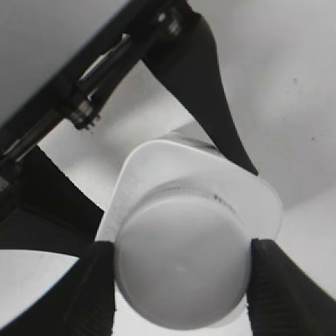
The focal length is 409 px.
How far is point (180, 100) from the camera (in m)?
0.139
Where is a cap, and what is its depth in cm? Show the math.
Pixel: (180, 266)
Opposite edges: (115, 255), (249, 255)
Span in pixels = 249 - 115 = 134 px
Physical span ≈ 3.8 cm
Depth = focal length × physical span / span in pixels = 409 × 3.8 / 134 = 11.6 cm
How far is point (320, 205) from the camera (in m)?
0.228
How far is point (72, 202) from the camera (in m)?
0.169
